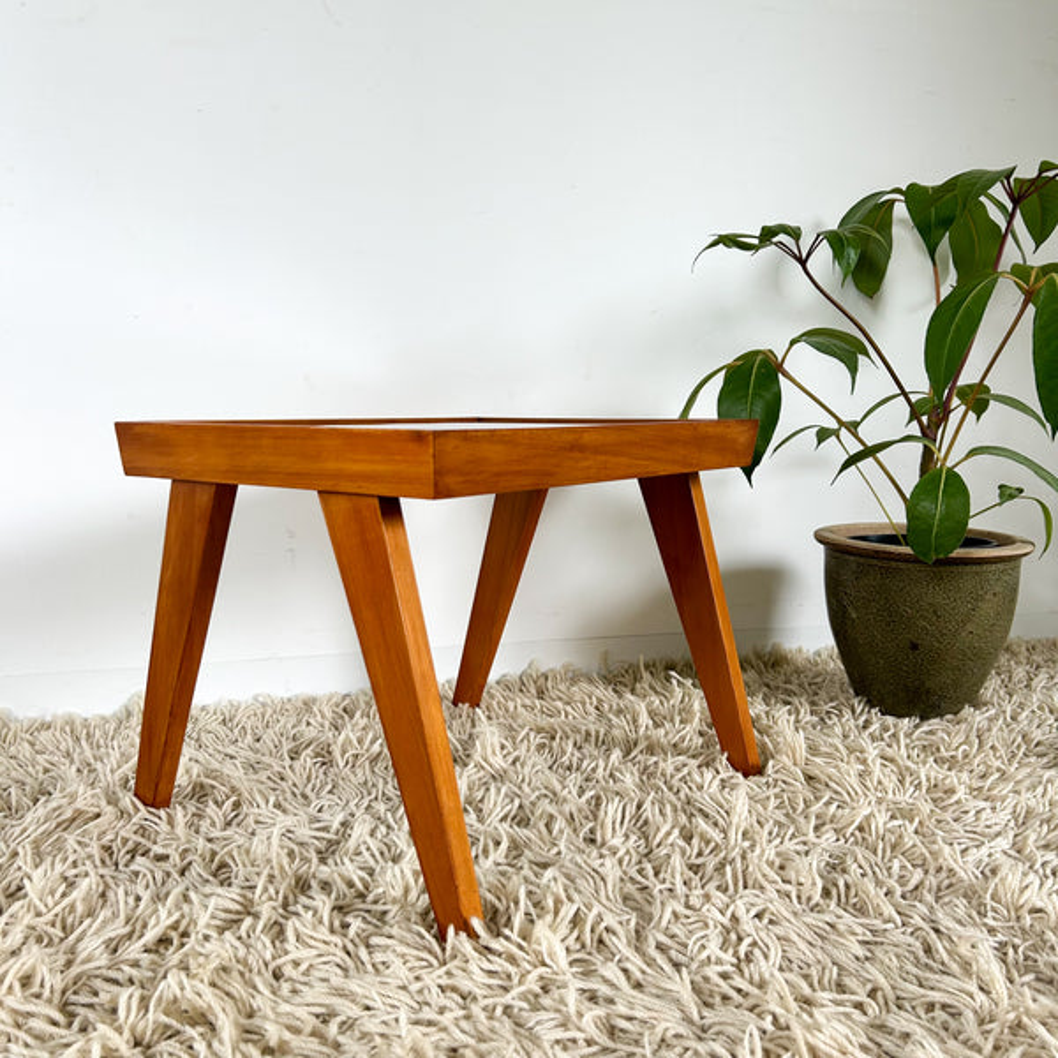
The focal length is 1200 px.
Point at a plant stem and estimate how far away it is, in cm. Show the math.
Location: (868, 339)
Edge pixels: (801, 254), (933, 438)
Span in pixels = sqrt((933 - 801)^2 + (438 - 254)^2) = 226 px
Real span: about 33.7 cm
Depth = focal length * real span / span in pixels = 1200 * 33.7 / 226 = 178.9 cm
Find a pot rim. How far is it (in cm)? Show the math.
Location: (905, 552)
Edge pixels: (815, 536), (1030, 552)
Span in pixels = sqrt((1030 - 815)^2 + (552 - 536)^2) = 216 px
Real span: about 28.8 cm
Depth = focal length * real span / span in pixels = 1200 * 28.8 / 216 = 160.0 cm
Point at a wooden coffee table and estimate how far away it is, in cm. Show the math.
Location: (387, 572)
Edge pixels: (159, 582), (715, 561)
Span in pixels = sqrt((715 - 159)^2 + (582 - 561)^2) = 556 px
Real span: about 54.2 cm
Depth = focal length * real span / span in pixels = 1200 * 54.2 / 556 = 117.0 cm
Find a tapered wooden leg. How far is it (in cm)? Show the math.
Location: (404, 693)
Edge pixels: (358, 496), (464, 930)
Span in pixels = sqrt((464 - 358)^2 + (930 - 496)^2) = 447 px
Real span: about 40.4 cm
Depth = focal length * real span / span in pixels = 1200 * 40.4 / 447 = 108.5 cm
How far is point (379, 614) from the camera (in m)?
1.085
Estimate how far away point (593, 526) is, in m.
1.851
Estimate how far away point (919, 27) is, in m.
1.877
